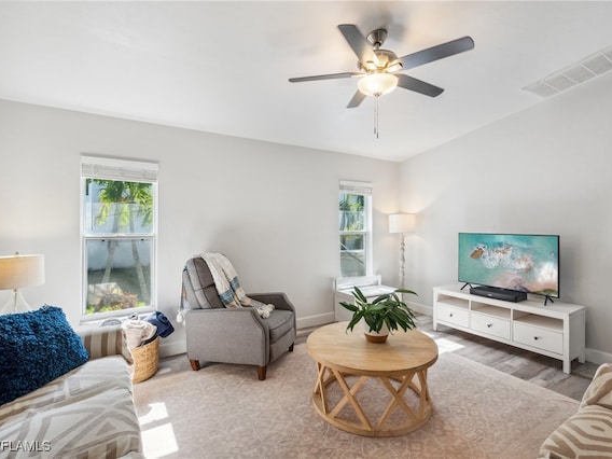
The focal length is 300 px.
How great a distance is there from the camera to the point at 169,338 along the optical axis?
3110 mm

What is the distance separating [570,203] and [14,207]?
5.03 m

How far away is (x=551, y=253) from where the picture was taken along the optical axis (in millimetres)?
2825

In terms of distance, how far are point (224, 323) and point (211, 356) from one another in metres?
0.34

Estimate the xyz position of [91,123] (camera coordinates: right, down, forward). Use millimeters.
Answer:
(-1923, -956, 2807)

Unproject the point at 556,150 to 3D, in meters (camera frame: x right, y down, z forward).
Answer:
(2.61, -0.83, 2.99)

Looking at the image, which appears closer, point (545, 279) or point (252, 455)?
point (252, 455)

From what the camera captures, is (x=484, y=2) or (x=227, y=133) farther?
(x=227, y=133)

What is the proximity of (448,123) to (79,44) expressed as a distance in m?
3.48

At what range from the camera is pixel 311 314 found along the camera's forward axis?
3.99 metres

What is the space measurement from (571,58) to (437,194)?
83.5 inches

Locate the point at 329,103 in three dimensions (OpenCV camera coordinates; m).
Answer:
(0.23, -1.21, 2.89)

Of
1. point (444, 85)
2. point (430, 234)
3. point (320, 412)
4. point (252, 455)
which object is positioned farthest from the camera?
point (430, 234)

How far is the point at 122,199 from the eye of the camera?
2998 millimetres

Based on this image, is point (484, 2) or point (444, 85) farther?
point (444, 85)

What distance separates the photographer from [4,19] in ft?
5.85

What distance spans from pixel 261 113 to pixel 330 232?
182 centimetres

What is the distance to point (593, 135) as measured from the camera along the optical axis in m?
2.73

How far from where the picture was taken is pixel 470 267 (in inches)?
138

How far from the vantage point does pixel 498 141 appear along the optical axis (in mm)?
3495

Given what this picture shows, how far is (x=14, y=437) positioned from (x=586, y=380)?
371 cm

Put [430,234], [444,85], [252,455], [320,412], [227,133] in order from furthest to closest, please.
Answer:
[430,234] → [227,133] → [444,85] → [320,412] → [252,455]

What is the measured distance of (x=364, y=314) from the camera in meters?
2.10
